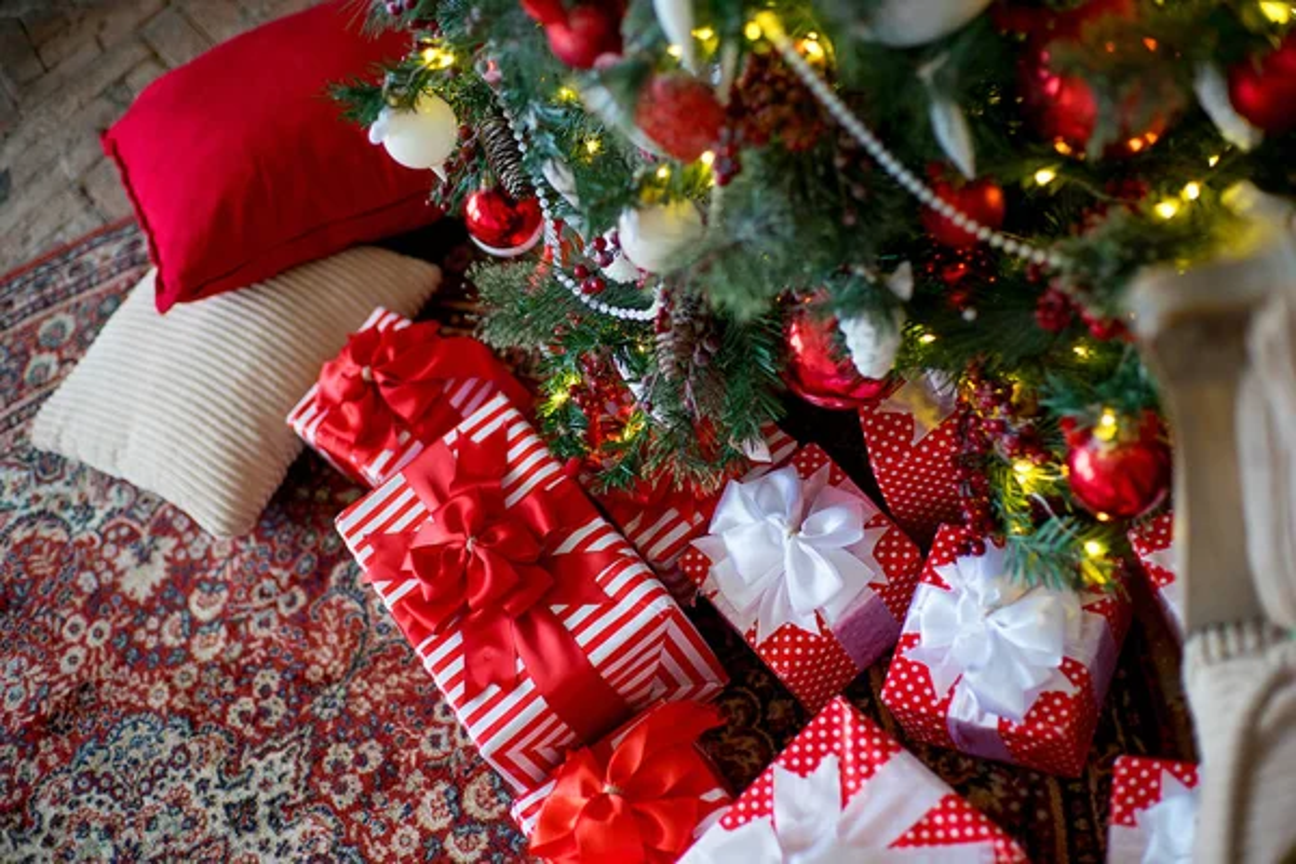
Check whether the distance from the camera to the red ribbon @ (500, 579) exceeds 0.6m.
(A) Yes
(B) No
A
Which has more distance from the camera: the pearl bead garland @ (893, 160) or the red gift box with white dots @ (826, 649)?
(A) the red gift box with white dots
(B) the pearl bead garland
A
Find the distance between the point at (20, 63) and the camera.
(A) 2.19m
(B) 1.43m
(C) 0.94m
A
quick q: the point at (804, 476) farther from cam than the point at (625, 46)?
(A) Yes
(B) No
A
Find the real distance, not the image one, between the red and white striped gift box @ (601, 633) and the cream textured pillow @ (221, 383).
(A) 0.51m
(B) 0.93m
A
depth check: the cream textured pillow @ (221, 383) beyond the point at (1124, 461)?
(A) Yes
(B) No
A
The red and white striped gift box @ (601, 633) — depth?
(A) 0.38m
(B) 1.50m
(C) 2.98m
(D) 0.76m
B
